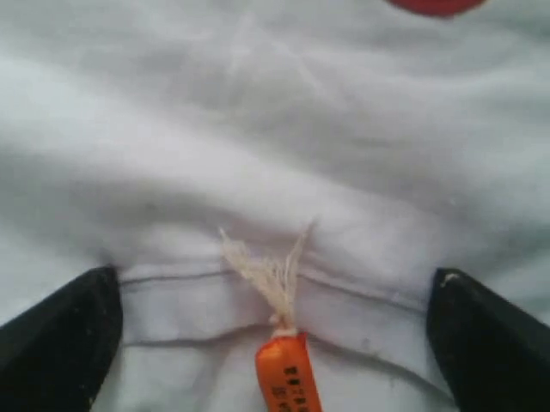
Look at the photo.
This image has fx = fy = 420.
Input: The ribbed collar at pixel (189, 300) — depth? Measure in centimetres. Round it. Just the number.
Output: 12
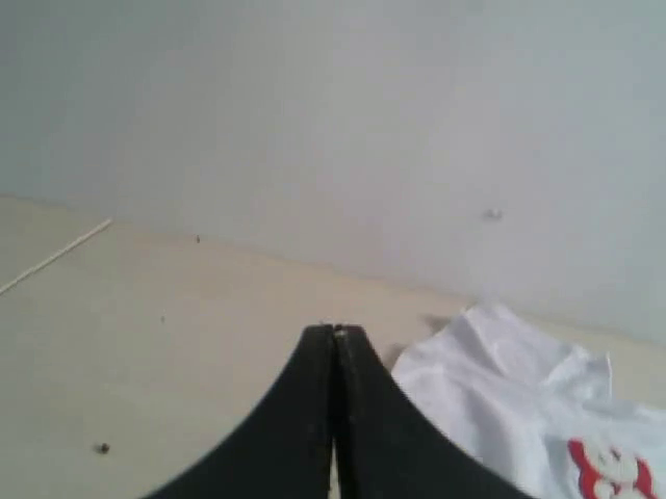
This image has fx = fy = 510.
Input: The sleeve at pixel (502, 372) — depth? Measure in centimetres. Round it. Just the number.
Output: 56
